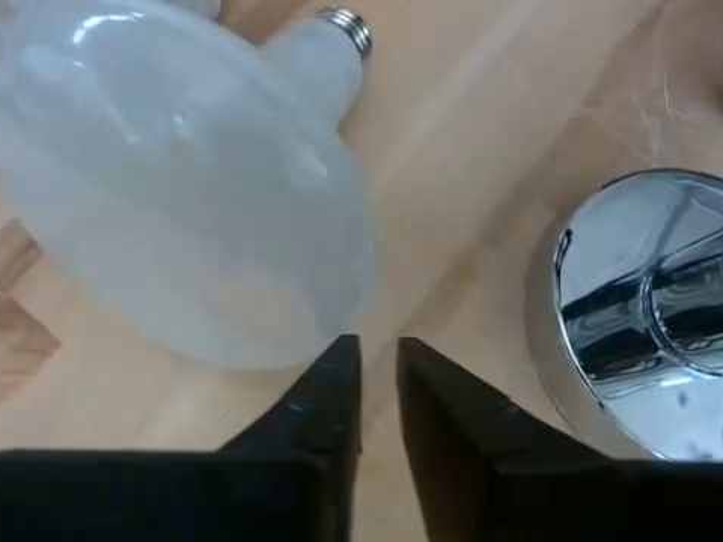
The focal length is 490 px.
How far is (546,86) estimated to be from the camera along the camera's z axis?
197 millimetres

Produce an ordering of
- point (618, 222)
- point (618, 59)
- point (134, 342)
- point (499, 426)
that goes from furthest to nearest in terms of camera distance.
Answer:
point (618, 59)
point (618, 222)
point (134, 342)
point (499, 426)

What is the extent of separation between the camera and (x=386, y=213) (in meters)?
0.168

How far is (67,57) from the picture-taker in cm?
8.1

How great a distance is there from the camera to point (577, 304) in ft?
0.491

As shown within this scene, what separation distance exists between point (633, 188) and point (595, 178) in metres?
0.020

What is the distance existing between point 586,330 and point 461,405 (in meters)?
0.091

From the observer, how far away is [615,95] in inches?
7.91

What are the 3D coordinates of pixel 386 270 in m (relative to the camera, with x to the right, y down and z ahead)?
(0.008, 0.000, 0.161)

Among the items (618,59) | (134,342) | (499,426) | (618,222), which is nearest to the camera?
(499,426)

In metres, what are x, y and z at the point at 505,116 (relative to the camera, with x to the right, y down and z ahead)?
(0.054, -0.058, 0.189)

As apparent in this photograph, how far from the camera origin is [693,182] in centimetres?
16.9

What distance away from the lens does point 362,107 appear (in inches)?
7.10

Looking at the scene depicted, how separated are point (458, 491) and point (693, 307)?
0.365ft

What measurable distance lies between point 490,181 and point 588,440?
0.090 metres

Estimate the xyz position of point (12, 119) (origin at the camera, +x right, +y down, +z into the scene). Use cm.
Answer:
(-6.4, -2.8, 8.3)

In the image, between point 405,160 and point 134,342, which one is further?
point 405,160

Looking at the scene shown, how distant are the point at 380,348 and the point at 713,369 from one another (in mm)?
95

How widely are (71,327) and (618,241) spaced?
0.559ft

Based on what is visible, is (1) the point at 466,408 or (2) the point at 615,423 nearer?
(1) the point at 466,408

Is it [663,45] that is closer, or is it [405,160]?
[405,160]

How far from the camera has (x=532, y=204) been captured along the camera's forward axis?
0.178 m

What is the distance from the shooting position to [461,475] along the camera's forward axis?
67 millimetres
